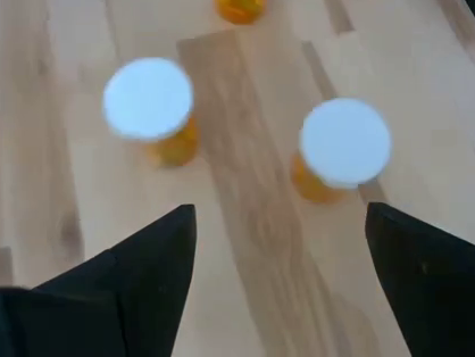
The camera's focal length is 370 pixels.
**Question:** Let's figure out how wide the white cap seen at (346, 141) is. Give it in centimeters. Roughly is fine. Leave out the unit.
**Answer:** 4

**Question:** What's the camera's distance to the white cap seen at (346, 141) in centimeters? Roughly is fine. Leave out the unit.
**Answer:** 18

